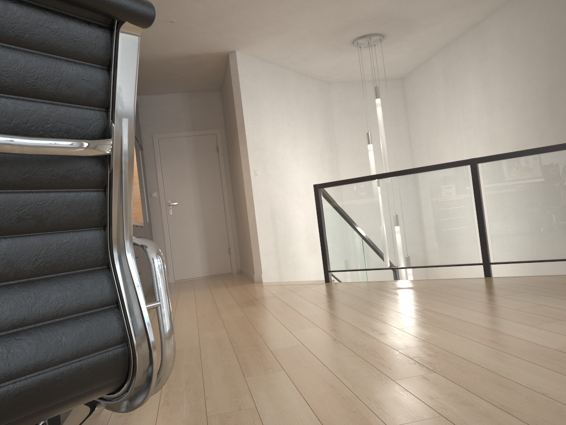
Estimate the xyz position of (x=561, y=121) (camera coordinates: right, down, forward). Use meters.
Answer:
(2.66, -0.87, 4.69)

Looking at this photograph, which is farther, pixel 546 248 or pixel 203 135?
pixel 203 135

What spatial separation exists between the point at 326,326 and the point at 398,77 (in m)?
5.71

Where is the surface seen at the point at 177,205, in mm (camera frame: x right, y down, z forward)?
(-1522, -107, 7048)

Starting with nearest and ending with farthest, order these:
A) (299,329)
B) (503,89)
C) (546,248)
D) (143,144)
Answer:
(299,329) < (546,248) < (503,89) < (143,144)

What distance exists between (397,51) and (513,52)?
5.16 ft

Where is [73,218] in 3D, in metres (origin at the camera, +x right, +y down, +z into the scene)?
(-0.29, 0.01, 0.69)

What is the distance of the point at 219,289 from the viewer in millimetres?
5501

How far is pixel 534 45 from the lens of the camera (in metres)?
4.91

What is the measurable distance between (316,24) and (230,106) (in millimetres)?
1593

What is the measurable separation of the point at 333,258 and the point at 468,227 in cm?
135

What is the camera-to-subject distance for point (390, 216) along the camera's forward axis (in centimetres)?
456

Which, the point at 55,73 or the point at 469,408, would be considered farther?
the point at 469,408

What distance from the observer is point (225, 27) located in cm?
501

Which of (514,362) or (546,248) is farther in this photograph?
(546,248)

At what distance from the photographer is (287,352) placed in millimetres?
2488

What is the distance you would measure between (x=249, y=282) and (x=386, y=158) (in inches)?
85.0

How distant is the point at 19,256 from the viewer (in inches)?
24.6

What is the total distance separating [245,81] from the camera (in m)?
5.77

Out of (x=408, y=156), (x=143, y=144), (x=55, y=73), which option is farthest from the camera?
(x=408, y=156)

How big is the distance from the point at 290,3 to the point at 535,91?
2.63 m

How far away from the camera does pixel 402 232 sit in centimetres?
450

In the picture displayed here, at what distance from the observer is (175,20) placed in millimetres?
4690
